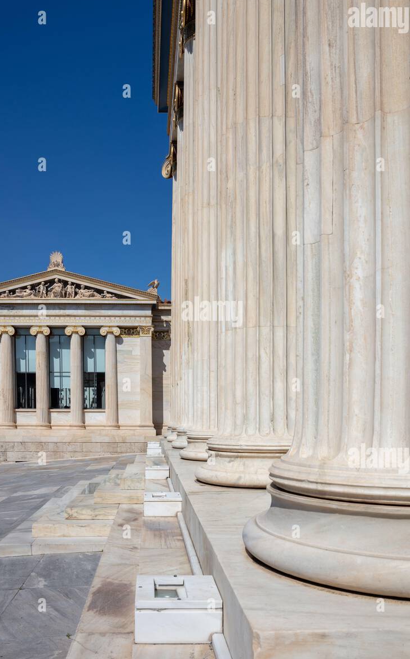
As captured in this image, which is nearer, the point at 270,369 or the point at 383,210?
the point at 383,210

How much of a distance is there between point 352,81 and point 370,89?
0.83 ft

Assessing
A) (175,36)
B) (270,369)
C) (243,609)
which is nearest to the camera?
(243,609)

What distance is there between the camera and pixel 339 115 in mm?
7283

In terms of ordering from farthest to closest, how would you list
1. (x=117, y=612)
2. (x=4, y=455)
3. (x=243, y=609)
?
(x=4, y=455)
(x=117, y=612)
(x=243, y=609)

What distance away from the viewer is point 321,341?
24.4 feet

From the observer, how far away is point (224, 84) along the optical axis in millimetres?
15272

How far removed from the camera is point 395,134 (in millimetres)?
6823

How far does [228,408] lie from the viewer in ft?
47.6

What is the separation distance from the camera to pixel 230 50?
48.4 feet

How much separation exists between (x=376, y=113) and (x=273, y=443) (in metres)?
7.60

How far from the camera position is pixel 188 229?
98.2 feet

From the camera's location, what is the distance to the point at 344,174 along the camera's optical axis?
7211mm

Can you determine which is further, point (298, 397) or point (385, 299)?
point (298, 397)

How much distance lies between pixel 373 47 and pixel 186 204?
2447 cm

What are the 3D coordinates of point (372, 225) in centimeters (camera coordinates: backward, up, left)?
(-693, 112, -181)

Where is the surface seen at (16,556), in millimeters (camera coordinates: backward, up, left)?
(-17865, -6320, 5265)

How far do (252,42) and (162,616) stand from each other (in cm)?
1146

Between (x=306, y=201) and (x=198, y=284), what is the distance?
50.8 ft

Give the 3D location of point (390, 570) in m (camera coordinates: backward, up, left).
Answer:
(-6.12, -2.31, -1.78)

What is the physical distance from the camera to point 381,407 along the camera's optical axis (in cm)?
673

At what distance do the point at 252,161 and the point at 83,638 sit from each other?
968 centimetres

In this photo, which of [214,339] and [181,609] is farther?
[214,339]
